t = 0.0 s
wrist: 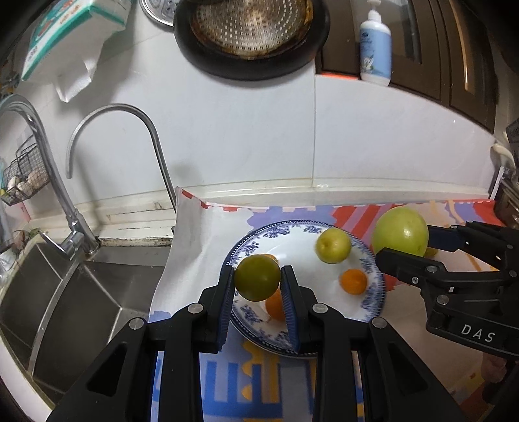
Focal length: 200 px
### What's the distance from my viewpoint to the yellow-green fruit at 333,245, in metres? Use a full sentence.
The z-distance from the camera to the yellow-green fruit at 333,245 is 0.245 m.

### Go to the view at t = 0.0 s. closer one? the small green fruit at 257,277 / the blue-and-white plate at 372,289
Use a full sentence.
Out of the small green fruit at 257,277 and the blue-and-white plate at 372,289, closest to the camera is the small green fruit.

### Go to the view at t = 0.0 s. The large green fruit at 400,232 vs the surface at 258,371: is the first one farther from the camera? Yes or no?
no

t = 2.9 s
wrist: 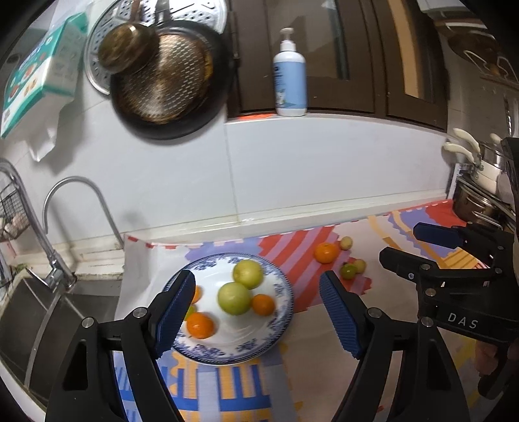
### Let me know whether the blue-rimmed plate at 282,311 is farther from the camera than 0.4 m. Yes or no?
no

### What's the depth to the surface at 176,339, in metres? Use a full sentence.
The camera's distance to the surface at 176,339 comes out to 0.231 m.

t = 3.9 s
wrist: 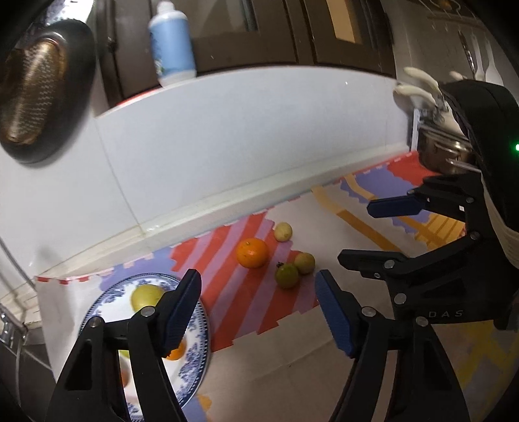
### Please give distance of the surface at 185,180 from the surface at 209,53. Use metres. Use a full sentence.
The Euclidean distance from the surface at 185,180 to the surface at 209,53 measures 0.232 m.

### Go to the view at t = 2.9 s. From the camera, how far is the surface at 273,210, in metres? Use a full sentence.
The camera is separated from the surface at 273,210 by 0.424 m.

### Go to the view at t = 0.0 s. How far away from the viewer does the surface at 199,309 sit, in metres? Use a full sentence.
By my estimate, the surface at 199,309 is 0.074 m from the camera.

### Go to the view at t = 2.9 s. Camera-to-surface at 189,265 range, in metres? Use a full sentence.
The camera depth at the surface at 189,265 is 0.361 m.

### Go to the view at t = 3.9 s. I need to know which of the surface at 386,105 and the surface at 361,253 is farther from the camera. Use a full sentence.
Measured from the camera, the farther of the surface at 386,105 and the surface at 361,253 is the surface at 386,105.

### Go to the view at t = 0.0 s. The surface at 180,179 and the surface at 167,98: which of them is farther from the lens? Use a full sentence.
Of the surface at 180,179 and the surface at 167,98, the camera is farther from the surface at 180,179.

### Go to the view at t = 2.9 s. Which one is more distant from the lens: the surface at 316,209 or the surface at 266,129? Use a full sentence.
Of the surface at 316,209 and the surface at 266,129, the one sitting further away is the surface at 316,209.

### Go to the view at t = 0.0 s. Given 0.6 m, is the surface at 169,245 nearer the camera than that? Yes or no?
yes

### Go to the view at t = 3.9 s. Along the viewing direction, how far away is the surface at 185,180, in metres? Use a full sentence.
The camera's distance to the surface at 185,180 comes out to 0.289 m.

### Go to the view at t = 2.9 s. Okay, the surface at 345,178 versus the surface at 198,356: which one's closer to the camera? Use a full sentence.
Comparing the surface at 345,178 and the surface at 198,356, the smaller distance from the camera belongs to the surface at 198,356.

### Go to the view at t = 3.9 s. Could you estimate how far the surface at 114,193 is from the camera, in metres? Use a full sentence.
From the lens, the surface at 114,193 is about 0.247 m away.

